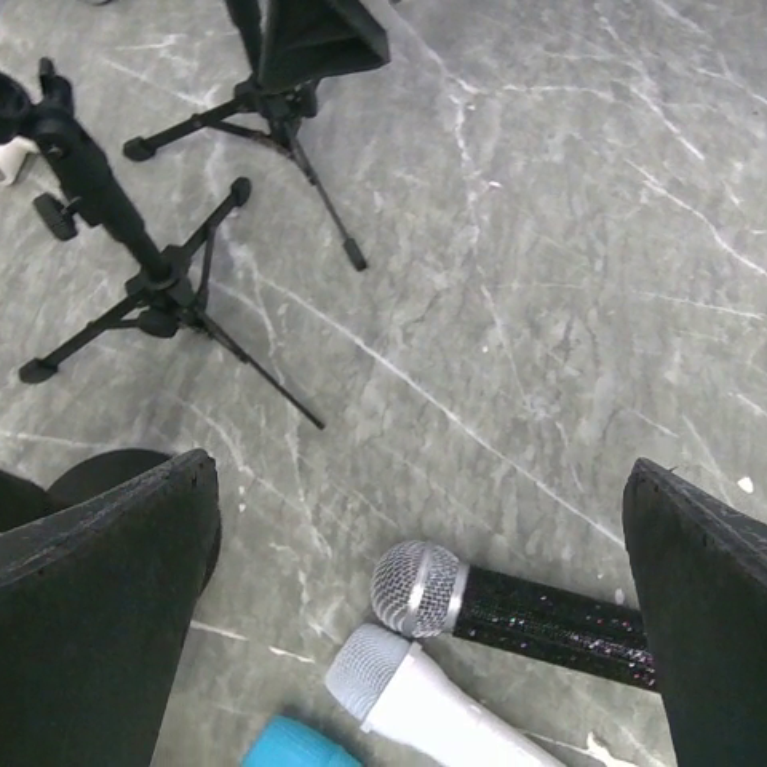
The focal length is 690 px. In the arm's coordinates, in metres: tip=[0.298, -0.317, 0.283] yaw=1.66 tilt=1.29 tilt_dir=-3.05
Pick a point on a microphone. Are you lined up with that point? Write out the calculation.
Microphone: at (438, 595)
Where the gripper would land if it went straight down: (438, 592)
Offset right in the picture ≈ 0.000 m
Offset up in the picture ≈ -0.001 m
Picture right, in the arm's axes = (cos(yaw), sin(yaw)) = (cos(1.66), sin(1.66)) = (-0.089, 0.996)
Picture up, in the arm's axes = (-sin(yaw), cos(yaw)) = (-0.996, -0.089)
Move = offset right · picture right + offset up · picture up = 0.000 · (-0.089, 0.996) + (-0.001) · (-0.996, -0.089) = (0.001, 0.000) m
New position = tip + move = (0.298, -0.317) + (0.001, 0.000) = (0.299, -0.317) m
Distance to move = √(0.001² + 0.000²) = 0.001 m
Lined up (within 0.02 m)? 0.001 < 0.02, so yes
